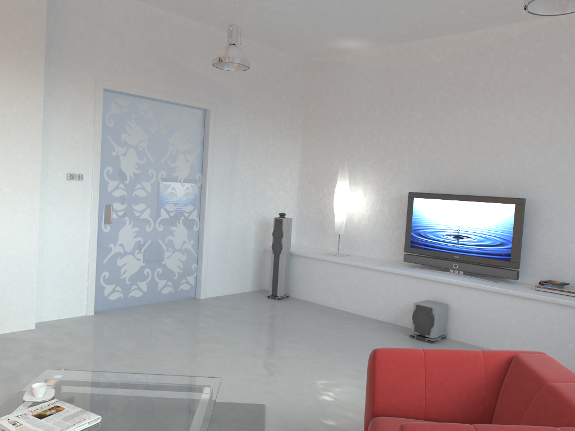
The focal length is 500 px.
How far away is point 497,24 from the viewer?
5.59 metres

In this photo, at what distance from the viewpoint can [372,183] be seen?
22.4 ft

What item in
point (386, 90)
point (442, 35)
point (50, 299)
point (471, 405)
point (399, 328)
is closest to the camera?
point (471, 405)

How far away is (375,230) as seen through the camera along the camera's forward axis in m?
6.77

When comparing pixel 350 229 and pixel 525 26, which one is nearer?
pixel 525 26

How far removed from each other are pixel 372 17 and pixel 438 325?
3.47 m

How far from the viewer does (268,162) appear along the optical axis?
7247mm

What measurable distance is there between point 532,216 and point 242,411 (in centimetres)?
383

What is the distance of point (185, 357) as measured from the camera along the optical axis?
433 cm

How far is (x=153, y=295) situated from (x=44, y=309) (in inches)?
52.4

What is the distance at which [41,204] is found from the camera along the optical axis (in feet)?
16.4

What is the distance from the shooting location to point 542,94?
533cm

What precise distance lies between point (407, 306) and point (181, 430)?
3.82 m

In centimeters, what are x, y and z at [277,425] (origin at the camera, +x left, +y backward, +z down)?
(6, -319, 135)

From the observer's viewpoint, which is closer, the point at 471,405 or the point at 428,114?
the point at 471,405

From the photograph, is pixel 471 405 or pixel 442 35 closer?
pixel 471 405

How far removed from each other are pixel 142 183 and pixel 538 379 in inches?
187

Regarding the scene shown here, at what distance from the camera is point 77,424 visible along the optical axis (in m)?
2.39

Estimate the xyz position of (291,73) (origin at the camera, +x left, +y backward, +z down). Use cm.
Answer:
(-5, -743, -212)

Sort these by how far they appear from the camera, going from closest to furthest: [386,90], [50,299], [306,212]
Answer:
[50,299] → [386,90] → [306,212]

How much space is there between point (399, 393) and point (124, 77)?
4520mm

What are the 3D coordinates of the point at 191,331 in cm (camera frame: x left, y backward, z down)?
(97, -507, 119)

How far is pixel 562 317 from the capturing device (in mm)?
4650
